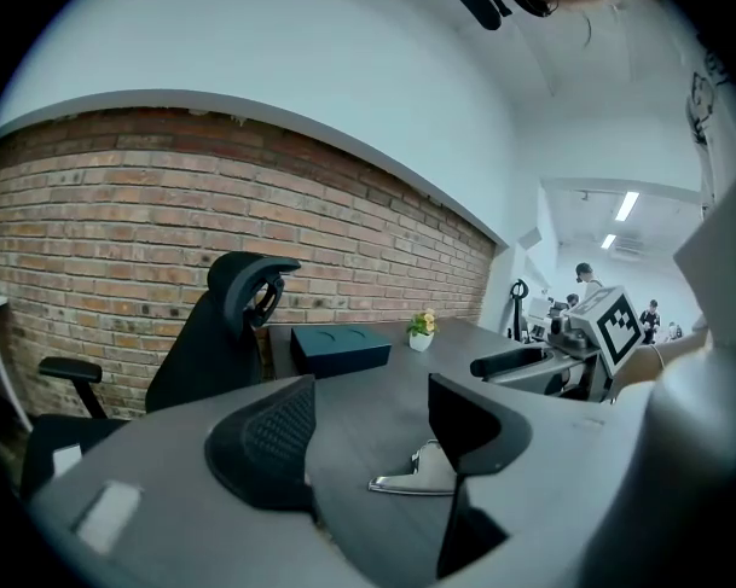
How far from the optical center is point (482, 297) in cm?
150.5

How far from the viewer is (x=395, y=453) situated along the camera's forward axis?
0.234 metres

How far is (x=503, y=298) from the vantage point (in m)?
1.398

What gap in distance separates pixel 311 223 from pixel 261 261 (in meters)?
0.425

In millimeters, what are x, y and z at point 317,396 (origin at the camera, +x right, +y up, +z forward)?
(-103, -207, 335)

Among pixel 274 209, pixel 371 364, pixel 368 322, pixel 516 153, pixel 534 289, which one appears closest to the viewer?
pixel 371 364

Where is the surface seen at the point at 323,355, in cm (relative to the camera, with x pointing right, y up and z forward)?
(-9.7, -13.4, 38.1)

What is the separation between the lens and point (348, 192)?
645mm

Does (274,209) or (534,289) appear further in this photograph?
(534,289)

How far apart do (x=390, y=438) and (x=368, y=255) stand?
2.122 feet

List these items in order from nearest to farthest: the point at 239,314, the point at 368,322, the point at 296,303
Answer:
the point at 239,314 < the point at 296,303 < the point at 368,322

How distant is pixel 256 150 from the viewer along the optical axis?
1.446 ft

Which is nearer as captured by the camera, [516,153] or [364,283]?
[364,283]

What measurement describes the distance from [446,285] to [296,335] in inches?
38.74

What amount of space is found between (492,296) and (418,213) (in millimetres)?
1156

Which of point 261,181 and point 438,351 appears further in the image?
point 438,351

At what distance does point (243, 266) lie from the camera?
221mm

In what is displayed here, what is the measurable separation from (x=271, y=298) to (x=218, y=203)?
1.211 ft

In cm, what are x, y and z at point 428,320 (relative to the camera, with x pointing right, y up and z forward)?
(20.9, -9.3, 61.0)

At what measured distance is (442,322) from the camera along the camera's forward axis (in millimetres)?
1060

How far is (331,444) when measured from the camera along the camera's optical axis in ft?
0.768

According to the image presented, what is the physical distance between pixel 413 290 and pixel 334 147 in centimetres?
75.8

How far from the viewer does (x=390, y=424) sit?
29.6 cm
